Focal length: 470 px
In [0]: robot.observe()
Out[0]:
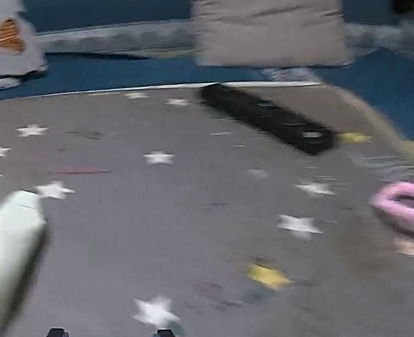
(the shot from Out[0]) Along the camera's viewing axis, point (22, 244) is 28.3 centimetres out.
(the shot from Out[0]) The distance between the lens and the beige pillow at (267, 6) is 167.3 centimetres.
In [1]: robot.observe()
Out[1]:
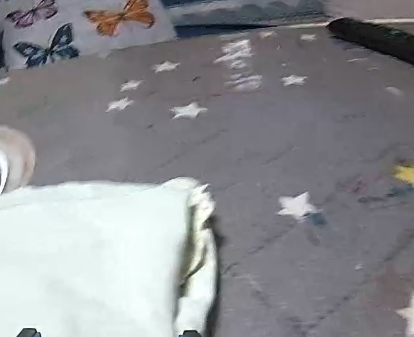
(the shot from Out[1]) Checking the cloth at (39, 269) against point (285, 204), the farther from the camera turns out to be point (285, 204).
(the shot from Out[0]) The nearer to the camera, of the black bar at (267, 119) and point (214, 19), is the black bar at (267, 119).
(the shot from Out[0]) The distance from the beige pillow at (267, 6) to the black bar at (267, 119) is 134.1 centimetres.
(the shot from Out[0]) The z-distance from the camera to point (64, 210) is 34.4 centimetres.
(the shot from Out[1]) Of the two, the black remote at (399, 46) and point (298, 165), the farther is the black remote at (399, 46).
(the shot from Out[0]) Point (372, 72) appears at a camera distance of 164.8 centimetres.
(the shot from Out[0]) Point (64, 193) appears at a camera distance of 36.3 centimetres.
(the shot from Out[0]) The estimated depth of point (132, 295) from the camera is 27.1 centimetres.
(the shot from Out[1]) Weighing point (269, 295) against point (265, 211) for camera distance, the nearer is point (269, 295).
